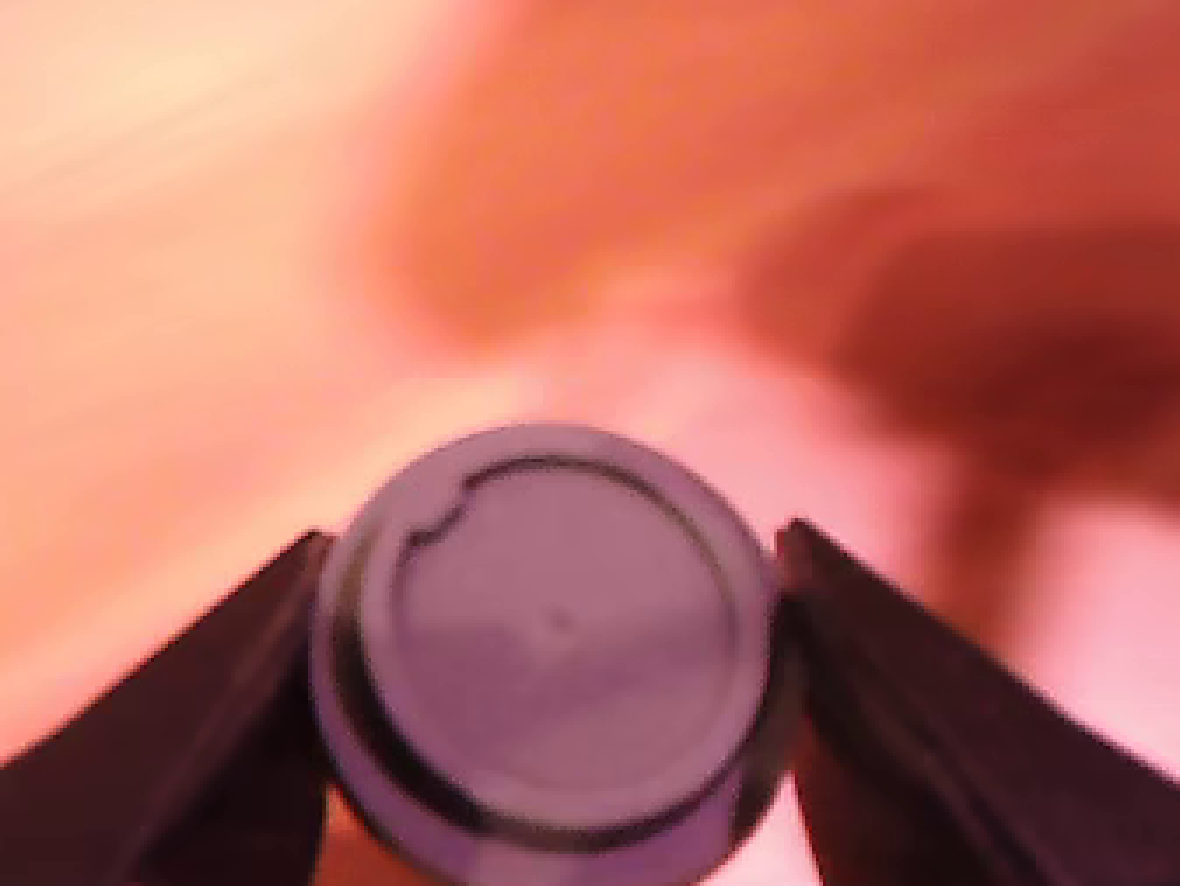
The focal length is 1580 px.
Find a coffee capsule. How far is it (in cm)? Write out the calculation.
Location: (547, 670)
Opposite edges: (320, 724), (775, 626)
Apparent span = √((775 − 320)² + (724 − 626)²) = 465 px
Physical span ≈ 3.2 cm
Depth = focal length × physical span ÷ apparent span = 1580 × 3.2 ÷ 465 = 10.9 cm
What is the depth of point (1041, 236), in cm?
21.3
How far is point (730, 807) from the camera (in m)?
0.11
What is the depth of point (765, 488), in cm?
19.1
